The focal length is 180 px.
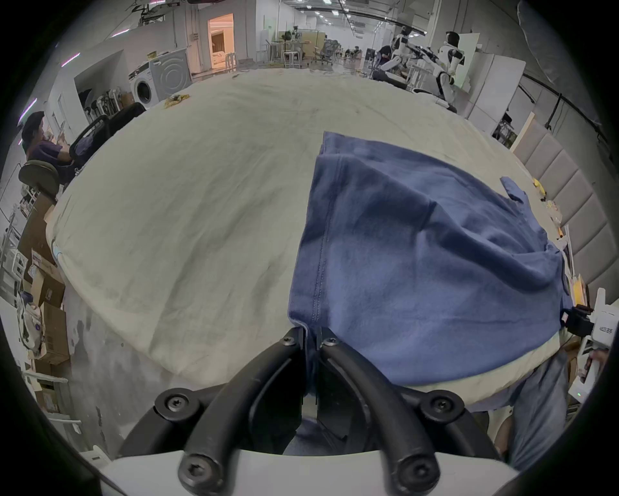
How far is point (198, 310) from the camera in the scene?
0.11 m

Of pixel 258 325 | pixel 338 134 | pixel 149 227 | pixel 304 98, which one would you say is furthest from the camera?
pixel 304 98

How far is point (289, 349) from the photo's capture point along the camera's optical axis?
0.08 metres

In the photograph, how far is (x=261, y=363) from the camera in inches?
2.67

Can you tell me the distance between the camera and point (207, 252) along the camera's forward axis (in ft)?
0.43

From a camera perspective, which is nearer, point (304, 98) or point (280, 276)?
point (280, 276)

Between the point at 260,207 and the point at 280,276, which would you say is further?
the point at 260,207

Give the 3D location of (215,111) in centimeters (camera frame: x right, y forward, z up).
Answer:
(-19.4, 27.7, 28.3)

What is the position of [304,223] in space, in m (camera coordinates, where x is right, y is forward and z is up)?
(-0.004, 0.152, 0.021)

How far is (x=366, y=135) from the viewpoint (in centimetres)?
24.3

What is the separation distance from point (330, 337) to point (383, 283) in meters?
0.06

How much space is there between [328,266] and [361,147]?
16.3 centimetres

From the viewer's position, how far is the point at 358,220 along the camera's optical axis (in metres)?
0.14

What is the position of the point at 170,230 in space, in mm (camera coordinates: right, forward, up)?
(-129, 139, 17)

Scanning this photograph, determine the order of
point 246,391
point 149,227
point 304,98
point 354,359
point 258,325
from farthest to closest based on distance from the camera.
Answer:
point 304,98 > point 149,227 > point 258,325 > point 354,359 > point 246,391

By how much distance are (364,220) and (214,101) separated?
1.557 feet

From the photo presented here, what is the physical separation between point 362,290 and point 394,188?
0.277 feet

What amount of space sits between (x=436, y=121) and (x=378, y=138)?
0.38 m

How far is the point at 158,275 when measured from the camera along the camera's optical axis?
119 millimetres

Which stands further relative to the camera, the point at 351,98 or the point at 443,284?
the point at 351,98

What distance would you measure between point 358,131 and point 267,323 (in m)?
0.29

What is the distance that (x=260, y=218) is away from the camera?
5.93 inches

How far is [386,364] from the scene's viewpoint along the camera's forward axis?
0.10m
